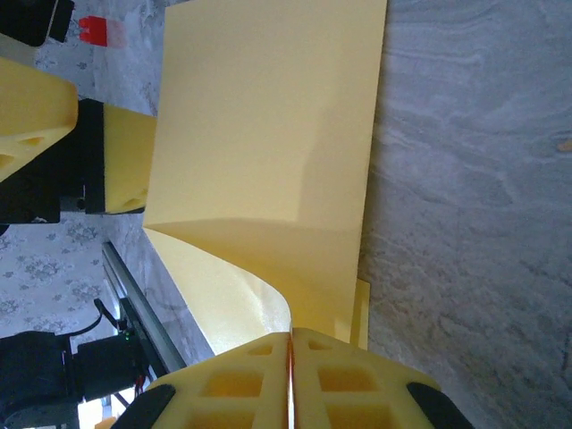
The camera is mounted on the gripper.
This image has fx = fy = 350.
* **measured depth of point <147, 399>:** 6.0 centimetres
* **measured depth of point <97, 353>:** 37.7 centimetres
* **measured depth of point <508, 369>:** 7.9 centimetres
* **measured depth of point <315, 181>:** 11.8 centimetres
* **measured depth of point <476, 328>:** 8.4 centimetres
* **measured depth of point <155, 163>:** 15.6 centimetres
